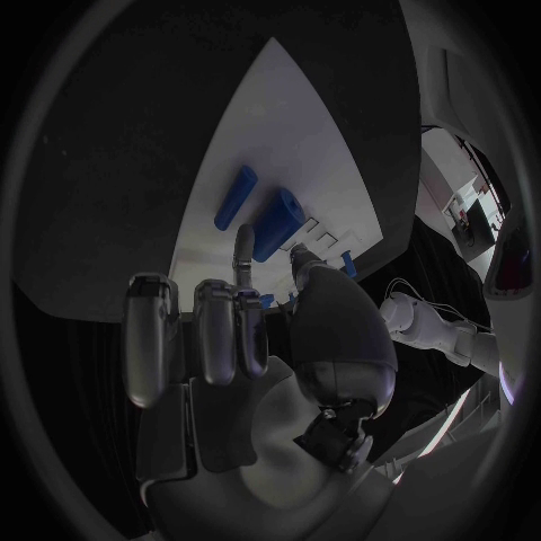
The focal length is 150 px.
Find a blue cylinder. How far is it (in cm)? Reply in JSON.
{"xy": [282, 216], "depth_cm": 11.7}
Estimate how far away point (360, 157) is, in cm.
11.6
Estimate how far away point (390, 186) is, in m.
0.159
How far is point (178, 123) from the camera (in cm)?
6.8
